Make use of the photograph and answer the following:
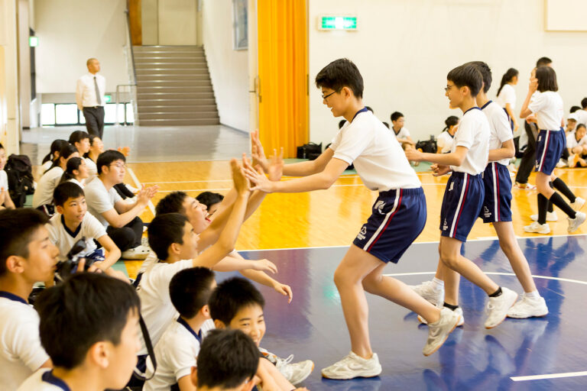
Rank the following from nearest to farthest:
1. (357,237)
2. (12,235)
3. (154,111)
(12,235) → (357,237) → (154,111)

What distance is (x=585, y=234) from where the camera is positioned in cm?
655

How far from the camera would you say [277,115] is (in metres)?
12.5

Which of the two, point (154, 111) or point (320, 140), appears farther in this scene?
point (154, 111)

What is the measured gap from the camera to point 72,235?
4289 mm

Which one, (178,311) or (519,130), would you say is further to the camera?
(519,130)

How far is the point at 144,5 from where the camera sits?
22484mm

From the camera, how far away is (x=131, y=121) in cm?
2209

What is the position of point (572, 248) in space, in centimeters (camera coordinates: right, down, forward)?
(240, 46, 598)

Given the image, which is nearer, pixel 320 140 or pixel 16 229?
pixel 16 229

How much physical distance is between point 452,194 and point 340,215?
3610mm

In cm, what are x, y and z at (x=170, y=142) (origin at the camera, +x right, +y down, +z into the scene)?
(-270, -116, 1518)

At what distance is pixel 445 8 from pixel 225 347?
11.8 meters

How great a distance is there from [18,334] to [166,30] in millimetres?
21649

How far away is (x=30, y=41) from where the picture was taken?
19859 millimetres

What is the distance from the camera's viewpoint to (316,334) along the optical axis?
4039 mm

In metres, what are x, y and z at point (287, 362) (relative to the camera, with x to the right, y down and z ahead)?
(-0.03, 0.86, 3.56)

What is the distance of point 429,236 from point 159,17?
18.0m

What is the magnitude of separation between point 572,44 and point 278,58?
5587 millimetres

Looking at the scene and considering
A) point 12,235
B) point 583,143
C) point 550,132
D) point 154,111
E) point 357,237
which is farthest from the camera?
point 154,111

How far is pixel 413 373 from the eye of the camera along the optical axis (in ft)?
11.5

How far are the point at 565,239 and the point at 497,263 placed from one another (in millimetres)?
1193

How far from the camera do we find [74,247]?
2.42 meters
